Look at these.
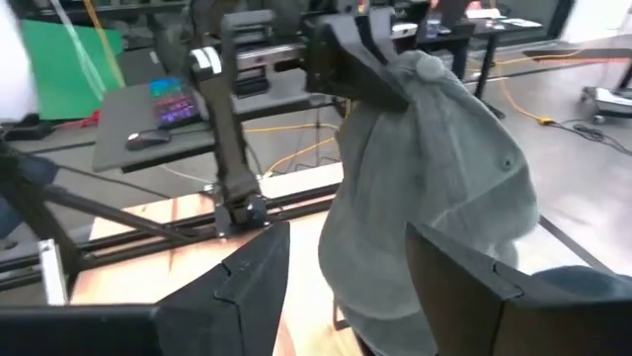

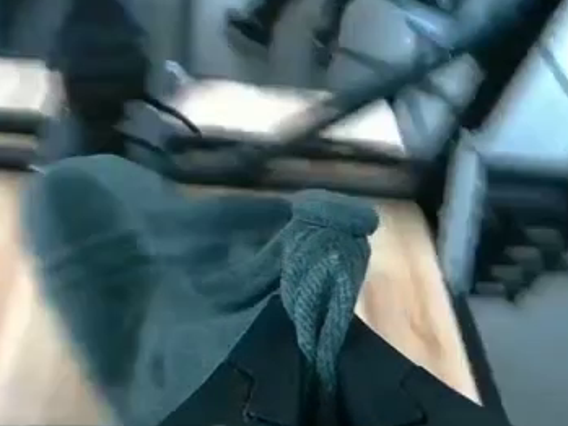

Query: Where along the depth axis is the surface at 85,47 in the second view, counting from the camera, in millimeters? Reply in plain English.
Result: Estimated at 456 mm.
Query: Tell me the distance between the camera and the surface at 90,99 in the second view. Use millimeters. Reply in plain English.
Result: Around 486 mm.
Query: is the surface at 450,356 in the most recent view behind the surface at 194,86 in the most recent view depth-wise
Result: no
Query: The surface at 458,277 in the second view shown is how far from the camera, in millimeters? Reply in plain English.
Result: It's roughly 557 mm from the lens.
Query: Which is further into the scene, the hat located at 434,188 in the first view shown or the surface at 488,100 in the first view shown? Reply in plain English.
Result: I'd go with the surface at 488,100 in the first view shown.
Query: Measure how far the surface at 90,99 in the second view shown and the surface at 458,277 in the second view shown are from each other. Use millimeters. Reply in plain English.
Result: 406 mm
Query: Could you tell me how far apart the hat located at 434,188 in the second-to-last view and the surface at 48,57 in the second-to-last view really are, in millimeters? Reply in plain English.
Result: Just about 3950 mm.
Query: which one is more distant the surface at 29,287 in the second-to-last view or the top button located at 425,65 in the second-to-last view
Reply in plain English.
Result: The surface at 29,287 in the second-to-last view is deeper.
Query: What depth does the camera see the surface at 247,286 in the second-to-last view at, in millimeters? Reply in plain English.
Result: Close to 63 mm.
